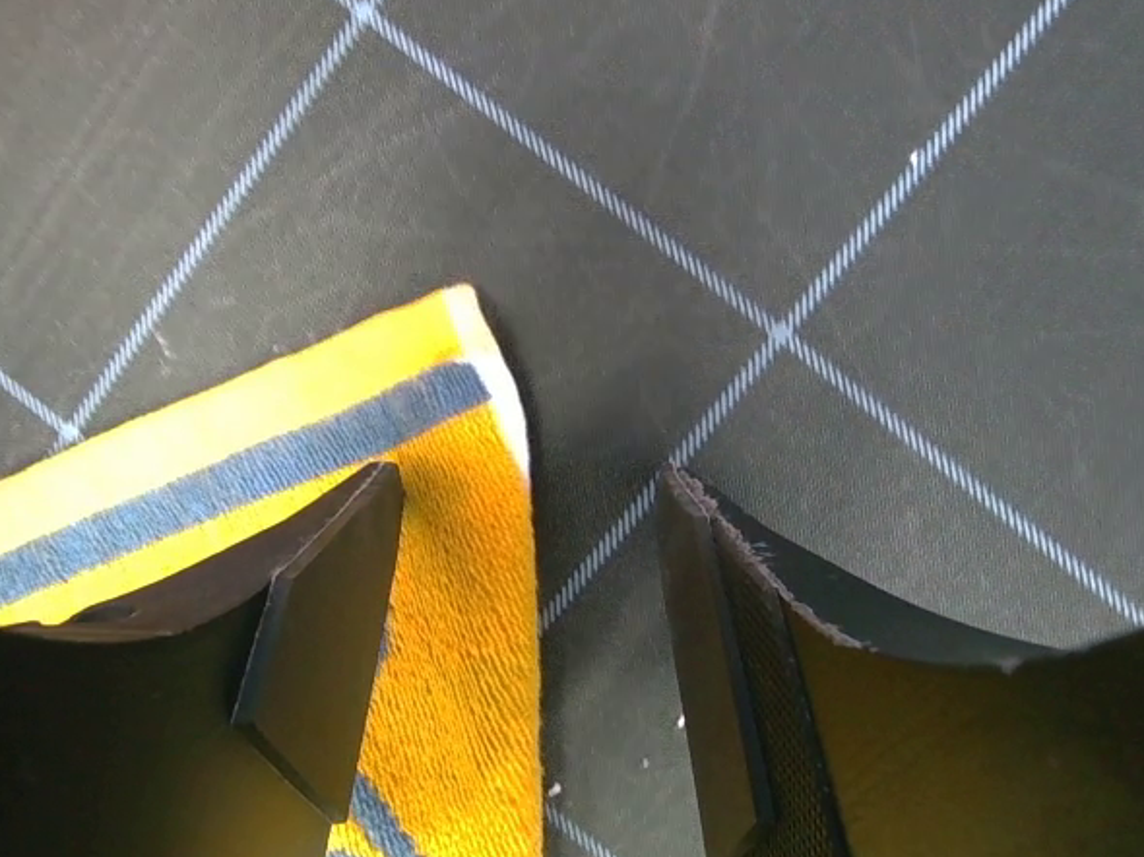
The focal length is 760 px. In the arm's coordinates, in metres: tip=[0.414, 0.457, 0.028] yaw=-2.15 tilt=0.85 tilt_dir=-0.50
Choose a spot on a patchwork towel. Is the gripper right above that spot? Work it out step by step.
Patchwork towel: at (412, 388)
Spot straight below the gripper: (525, 486)
Error right in the image ~ -0.023 m
Error up in the image ~ 0.019 m
Image right, in the arm's axes = (cos(yaw), sin(yaw)) = (cos(-2.15), sin(-2.15)) = (-0.547, -0.837)
Image up, in the arm's axes = (-sin(yaw), cos(yaw)) = (0.837, -0.547)
Move = error right * image right + error up * image up = -0.023 * (-0.547, -0.837) + 0.019 * (0.837, -0.547) = (0.028, 0.009) m
Goal = tip + move = (0.414, 0.457) + (0.028, 0.009) = (0.442, 0.466) m
Distance to move = sqrt(0.028**2 + 0.009**2) = 0.029 m
Lined up (within 0.02 m)? 0.029 >= 0.02, so no
